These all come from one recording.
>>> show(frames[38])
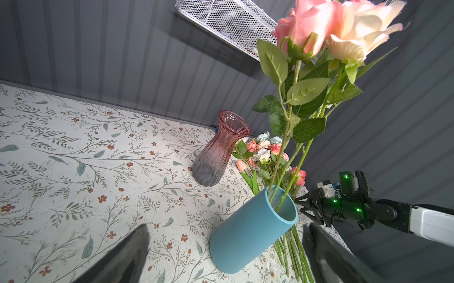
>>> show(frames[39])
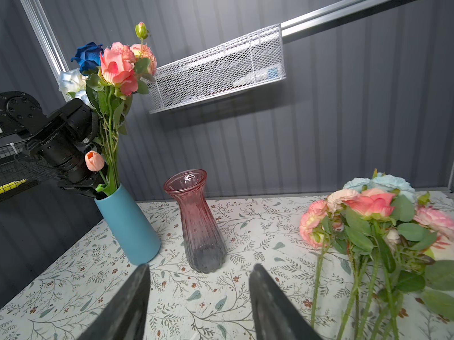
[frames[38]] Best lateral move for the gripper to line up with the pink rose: right.
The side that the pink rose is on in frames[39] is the left.
